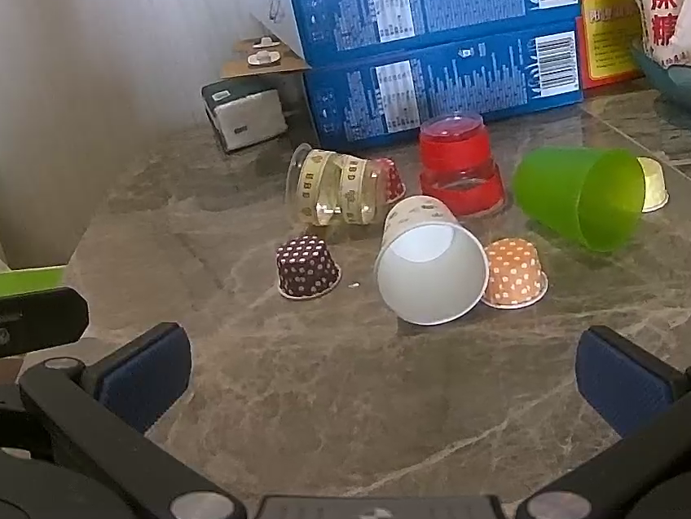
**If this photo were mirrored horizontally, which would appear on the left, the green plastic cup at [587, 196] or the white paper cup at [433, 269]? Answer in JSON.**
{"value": "the green plastic cup"}

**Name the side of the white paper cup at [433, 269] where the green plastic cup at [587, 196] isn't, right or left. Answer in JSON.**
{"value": "left"}

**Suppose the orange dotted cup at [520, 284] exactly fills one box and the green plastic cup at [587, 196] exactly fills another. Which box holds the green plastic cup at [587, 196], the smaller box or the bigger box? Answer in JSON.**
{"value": "the bigger box"}

